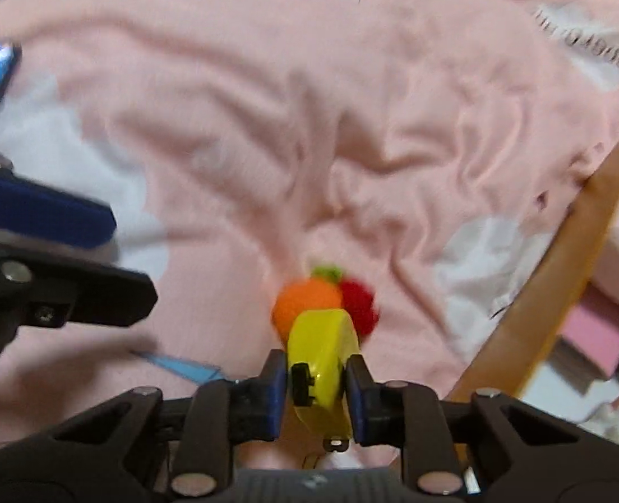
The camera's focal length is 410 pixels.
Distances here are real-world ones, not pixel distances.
What's the length of the vector from pixel (400, 248) to pixel (0, 275)? Answer in a sentence.
I get 0.198 m.
Depth of pixel (391, 153) from the viewer? Answer in a sentence.
Its depth is about 0.234 m.
Pixel (0, 275) or pixel (581, 141): which one is farther away from the camera? Tell me briefly.
pixel (581, 141)
